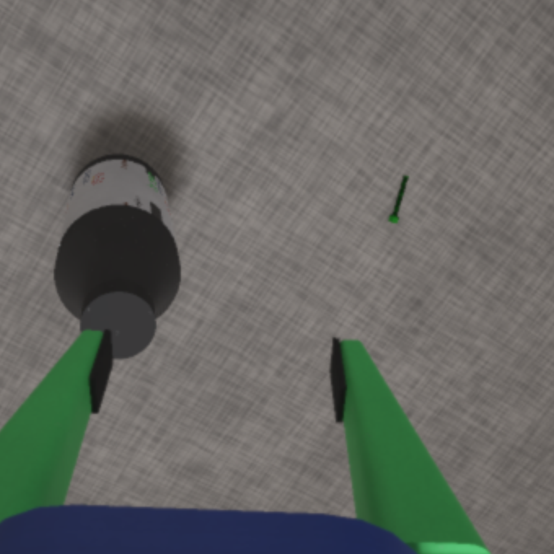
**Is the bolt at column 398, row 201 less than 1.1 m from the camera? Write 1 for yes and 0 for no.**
1

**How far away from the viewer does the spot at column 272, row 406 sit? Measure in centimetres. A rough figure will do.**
53

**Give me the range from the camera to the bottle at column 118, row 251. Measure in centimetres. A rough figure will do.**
31

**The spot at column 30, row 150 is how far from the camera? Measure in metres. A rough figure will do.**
0.42

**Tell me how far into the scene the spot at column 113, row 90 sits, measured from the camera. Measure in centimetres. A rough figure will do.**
42

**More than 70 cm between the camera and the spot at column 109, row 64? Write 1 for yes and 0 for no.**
0

